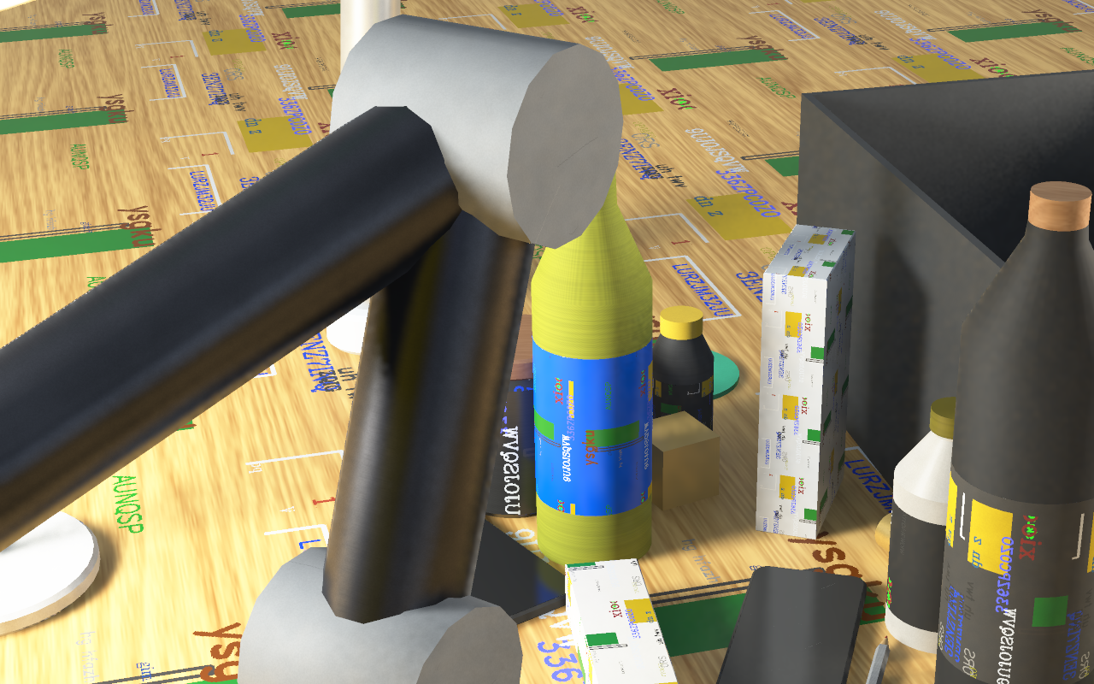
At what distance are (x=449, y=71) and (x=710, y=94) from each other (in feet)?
4.590

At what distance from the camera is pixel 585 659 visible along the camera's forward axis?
111.2 centimetres

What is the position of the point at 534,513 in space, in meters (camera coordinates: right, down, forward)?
(-0.008, 0.116, 1.302)

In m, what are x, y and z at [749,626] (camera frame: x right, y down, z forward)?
(0.123, 0.172, 1.164)

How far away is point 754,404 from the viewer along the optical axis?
1.458 meters

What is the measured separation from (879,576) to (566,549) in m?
0.201

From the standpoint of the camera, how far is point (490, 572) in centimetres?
122.7

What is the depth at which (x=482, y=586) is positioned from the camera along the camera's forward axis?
1211mm

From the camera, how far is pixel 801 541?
1271 mm

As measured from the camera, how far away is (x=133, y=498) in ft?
4.406

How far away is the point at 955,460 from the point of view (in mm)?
1030

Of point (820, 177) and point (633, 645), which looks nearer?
point (633, 645)

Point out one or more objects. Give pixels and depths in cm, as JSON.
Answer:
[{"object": "bottle", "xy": [683, 367], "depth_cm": 133.8}, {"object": "cube", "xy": [683, 461], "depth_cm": 130.4}]

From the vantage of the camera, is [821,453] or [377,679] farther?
[821,453]

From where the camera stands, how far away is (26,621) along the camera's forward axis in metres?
1.188

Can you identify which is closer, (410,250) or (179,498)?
(410,250)

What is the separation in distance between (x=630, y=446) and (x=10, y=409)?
0.537m

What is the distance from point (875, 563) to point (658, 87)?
1.064 metres
